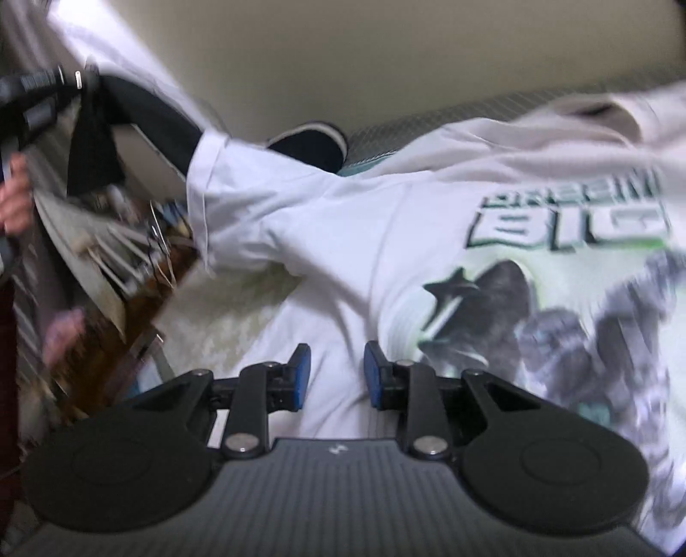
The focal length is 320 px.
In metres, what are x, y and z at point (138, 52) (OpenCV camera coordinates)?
(-0.505, -0.580, 0.490)

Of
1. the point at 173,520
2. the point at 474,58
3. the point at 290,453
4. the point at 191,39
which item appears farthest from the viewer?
the point at 191,39

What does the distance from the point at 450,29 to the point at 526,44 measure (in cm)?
9.7

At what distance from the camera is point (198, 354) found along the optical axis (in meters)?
0.31

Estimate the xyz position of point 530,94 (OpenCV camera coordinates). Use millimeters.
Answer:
(235, -250, 303)

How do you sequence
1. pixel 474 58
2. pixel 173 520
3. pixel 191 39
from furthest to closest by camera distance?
pixel 191 39 > pixel 474 58 > pixel 173 520

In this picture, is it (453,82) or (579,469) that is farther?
(453,82)

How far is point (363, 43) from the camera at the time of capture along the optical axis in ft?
1.20

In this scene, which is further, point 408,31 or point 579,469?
point 408,31

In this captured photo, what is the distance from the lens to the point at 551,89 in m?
0.28

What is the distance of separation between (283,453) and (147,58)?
89.2cm

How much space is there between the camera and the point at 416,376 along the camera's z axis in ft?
0.30

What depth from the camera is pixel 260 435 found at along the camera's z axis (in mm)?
61

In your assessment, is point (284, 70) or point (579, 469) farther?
point (284, 70)

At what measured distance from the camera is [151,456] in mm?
48

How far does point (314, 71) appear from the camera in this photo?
0.44 m

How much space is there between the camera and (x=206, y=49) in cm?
47.1

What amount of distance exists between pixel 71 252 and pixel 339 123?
0.71 meters

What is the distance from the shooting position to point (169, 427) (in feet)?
0.19

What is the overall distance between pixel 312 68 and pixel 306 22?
87 mm

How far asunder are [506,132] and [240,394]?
40.3 centimetres

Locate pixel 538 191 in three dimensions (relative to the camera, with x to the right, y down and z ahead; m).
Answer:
(0.132, -0.068, 0.184)

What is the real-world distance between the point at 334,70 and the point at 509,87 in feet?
0.89
